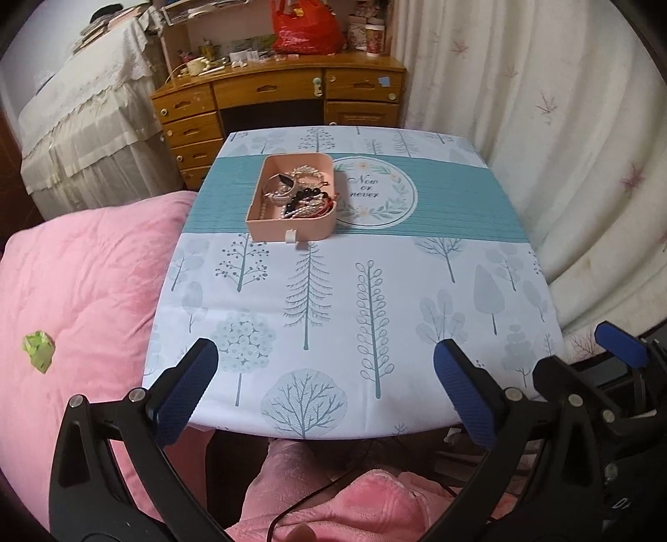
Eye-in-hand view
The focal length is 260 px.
Which sits further from the lens, pixel (x=520, y=184) or pixel (x=156, y=286)?
pixel (x=156, y=286)
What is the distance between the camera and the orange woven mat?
not in the image
how far away is the pink tray from the camera in this shot
37.6 cm
